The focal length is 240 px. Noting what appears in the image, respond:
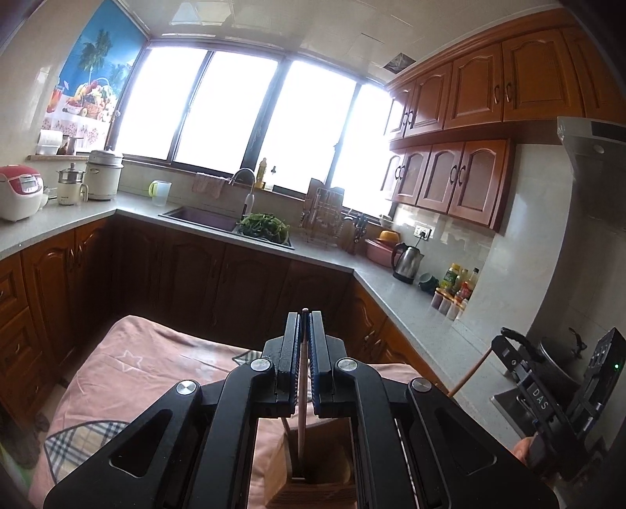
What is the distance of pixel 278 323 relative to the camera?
1371mm

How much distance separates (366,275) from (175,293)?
1.065 metres

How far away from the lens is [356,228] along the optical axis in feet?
5.423

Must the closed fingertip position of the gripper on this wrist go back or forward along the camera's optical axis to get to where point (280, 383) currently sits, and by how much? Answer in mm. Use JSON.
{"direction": "back", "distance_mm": 55}

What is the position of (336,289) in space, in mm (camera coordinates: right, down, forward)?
(199, 183, 1346)

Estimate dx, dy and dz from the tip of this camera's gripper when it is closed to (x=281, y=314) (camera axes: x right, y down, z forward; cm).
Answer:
(-11.1, 29.5, 122.7)

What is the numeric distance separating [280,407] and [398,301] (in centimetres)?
105.6

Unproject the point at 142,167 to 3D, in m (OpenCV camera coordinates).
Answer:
(-1.233, -0.692, 1.491)

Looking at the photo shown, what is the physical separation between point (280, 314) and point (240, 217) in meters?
0.733

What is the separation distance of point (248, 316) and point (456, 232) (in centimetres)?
134.7

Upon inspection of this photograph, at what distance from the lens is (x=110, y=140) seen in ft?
4.696

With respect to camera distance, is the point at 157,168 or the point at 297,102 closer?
the point at 157,168

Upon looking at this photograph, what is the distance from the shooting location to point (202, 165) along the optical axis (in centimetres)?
173.7

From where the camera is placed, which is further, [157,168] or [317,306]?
[157,168]

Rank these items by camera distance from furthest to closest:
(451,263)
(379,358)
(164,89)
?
(164,89) > (451,263) > (379,358)

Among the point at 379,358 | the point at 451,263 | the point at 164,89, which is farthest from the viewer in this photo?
the point at 164,89

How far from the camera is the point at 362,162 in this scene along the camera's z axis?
191.2 centimetres

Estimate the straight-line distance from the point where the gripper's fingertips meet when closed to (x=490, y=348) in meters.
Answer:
0.201

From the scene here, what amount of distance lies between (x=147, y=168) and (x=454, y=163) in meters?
2.049

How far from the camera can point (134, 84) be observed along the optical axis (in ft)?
4.409

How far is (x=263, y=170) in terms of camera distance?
1642mm

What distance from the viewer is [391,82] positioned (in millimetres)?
1497

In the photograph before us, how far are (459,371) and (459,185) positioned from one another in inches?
33.79

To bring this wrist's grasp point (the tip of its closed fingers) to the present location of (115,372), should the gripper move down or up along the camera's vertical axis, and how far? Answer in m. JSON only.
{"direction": "down", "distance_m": 0.175}

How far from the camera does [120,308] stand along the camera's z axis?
3.906 ft

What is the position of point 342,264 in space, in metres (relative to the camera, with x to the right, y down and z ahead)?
(0.228, 0.044, 1.338)
